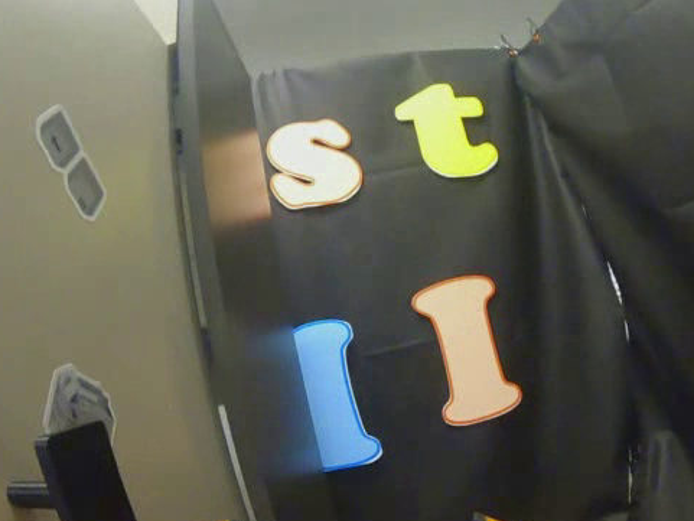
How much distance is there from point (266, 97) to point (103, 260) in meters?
0.894

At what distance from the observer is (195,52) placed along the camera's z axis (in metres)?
0.367

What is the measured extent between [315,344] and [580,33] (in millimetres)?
867

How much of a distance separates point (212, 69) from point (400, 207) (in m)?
0.549

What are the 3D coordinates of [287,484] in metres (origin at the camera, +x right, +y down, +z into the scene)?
(-0.051, 0.212, 0.345)

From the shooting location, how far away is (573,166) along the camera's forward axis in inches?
33.81

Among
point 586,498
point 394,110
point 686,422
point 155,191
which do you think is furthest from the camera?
point 394,110

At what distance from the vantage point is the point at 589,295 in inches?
32.06

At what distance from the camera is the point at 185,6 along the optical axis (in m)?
0.385

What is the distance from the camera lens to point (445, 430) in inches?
31.12

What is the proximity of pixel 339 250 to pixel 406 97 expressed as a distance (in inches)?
17.51

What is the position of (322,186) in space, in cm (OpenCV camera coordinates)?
(-4.8, -16.7, 90.7)

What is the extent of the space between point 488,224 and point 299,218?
1.225 feet

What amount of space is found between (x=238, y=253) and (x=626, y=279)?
706 millimetres

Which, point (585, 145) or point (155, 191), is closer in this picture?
point (155, 191)

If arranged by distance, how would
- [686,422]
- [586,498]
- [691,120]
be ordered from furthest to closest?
1. [586,498]
2. [686,422]
3. [691,120]

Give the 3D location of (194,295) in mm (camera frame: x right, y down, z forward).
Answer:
(-107, 25, 312)

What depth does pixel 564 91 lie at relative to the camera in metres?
0.825

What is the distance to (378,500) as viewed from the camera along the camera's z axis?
29.46 inches

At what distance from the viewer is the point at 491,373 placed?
0.821m

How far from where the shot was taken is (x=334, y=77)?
1.018 meters

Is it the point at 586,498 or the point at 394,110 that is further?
the point at 394,110

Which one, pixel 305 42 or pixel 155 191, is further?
pixel 305 42
